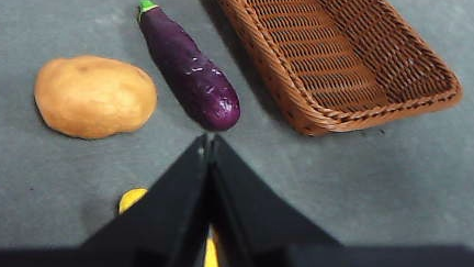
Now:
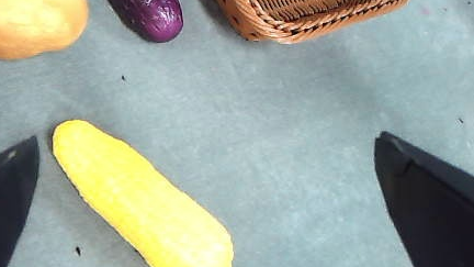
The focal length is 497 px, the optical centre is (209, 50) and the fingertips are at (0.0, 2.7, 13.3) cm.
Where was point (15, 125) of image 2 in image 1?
[88, 195]
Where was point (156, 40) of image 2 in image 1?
[215, 128]
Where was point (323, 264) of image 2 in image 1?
out of view
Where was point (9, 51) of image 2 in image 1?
[89, 127]
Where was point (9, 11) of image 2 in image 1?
[93, 91]
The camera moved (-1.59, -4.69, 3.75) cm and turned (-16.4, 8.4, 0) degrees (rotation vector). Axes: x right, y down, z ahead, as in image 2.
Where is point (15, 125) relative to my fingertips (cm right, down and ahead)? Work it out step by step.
In image 1: (88, 195)
Lens distortion: small
With the camera's turn undone = (88, 195) rotated by (16.4, -8.4, 0) degrees = (14, 52)
Shift in y = 52 − 125 = -73 px
Pixels from centre = 52 − 50 = 2 px
Depth = (focal length × move down − pixels from centre × move ahead) ÷ shift = (497 × (-4.69) − 2 × 3.75) ÷ (-73) = (-2330.93 − 7.5) ÷ (-73) = -2338.43 ÷ (-73) = 32.0 cm
Right of the camera = (x − centre x) × depth ÷ focal length = (15 − 209) × 32.0 ÷ 497 = -12.5 cm
Down from the camera = (y − centre y) × depth ÷ focal length = (125 − 50) × 32.0 ÷ 497 = 4.8 cm
Offset = (right, down, depth) − fingertips = (-12.5, 4.8, 32.0) − (0.0, 2.7, 13.3) = (-12.5, 2.1, 18.7) cm
Between the fingers? no
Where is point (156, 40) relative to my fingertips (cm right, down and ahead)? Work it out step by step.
In image 1: (215, 128)
Lens distortion: small
With the camera's turn undone = (215, 128) rotated by (16.4, -8.4, 0) degrees = (141, -15)
Shift in y = -15 − 40 = -55 px
Pixels from centre = -15 − 50 = -65 px
Depth = (focal length × move down − pixels from centre × move ahead) ÷ shift = (497 × (-4.69) − (-65) × 3.75) ÷ (-55) = (-2330.93 − (-243.75)) ÷ (-55) = -2087.18 ÷ (-55) = 37.9 cm
Right of the camera = (x − centre x) × depth ÷ focal length = (156 − 209) × 37.9 ÷ 497 = -4.0 cm
Down from the camera = (y − centre y) × depth ÷ focal length = (40 − 50) × 37.9 ÷ 497 = -0.8 cm
Offset = (right, down, depth) − fingertips = (-4.0, -0.8, 37.9) − (0.0, 2.7, 13.3) = (-4.0, -3.5, 24.6) cm
Between the fingers? no
